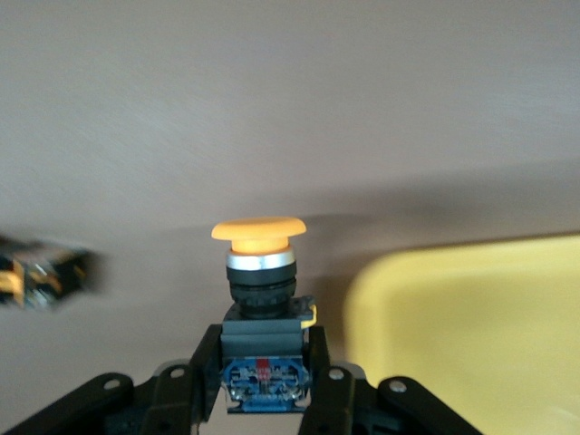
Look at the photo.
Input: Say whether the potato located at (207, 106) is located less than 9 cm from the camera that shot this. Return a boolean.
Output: No potato in this image
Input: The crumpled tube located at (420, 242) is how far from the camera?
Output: Crumpled tube not found
